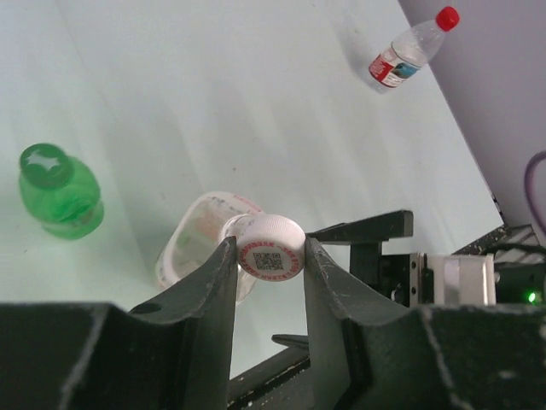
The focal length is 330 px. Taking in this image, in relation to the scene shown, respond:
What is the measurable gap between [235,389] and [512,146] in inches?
28.09

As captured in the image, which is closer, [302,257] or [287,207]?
[302,257]

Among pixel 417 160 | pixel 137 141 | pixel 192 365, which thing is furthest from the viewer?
pixel 417 160

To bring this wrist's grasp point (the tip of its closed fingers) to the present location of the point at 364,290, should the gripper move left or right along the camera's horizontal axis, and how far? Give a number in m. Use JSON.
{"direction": "right", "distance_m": 0.026}

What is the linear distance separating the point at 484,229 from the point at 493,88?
300 millimetres

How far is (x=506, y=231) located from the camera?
0.695 meters

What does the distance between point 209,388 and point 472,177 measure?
2.441 feet

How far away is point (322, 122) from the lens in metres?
0.556

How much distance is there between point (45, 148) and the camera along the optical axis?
0.233m

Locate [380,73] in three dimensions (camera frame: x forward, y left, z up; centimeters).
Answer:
(59.3, -18.7, 24.1)

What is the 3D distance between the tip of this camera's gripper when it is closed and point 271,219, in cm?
1.8

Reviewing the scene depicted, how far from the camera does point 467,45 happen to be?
71.6 centimetres

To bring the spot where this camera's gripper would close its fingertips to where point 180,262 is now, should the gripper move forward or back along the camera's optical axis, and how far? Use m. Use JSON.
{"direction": "forward", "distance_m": 0.100}

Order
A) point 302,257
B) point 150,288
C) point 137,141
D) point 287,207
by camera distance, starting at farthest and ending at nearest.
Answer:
1. point 287,207
2. point 137,141
3. point 150,288
4. point 302,257

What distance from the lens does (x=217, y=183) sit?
1.475 ft

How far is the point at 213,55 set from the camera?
1.653 ft

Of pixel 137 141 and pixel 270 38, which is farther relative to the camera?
pixel 270 38

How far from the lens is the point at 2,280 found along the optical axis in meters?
0.328

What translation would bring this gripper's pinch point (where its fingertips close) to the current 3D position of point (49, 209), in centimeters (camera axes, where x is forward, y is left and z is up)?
(11.8, 18.1, 1.6)

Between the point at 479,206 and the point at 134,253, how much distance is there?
64.6 centimetres

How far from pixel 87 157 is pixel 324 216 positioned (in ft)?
1.071

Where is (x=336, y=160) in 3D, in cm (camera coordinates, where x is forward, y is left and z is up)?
(54.5, -9.9, 7.8)

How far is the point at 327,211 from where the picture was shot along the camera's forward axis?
51.1cm

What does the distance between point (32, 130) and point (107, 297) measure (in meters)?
0.208

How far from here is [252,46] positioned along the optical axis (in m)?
0.539

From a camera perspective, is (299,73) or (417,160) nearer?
(299,73)

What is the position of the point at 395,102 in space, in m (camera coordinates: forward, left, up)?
(0.647, -0.233, 0.206)
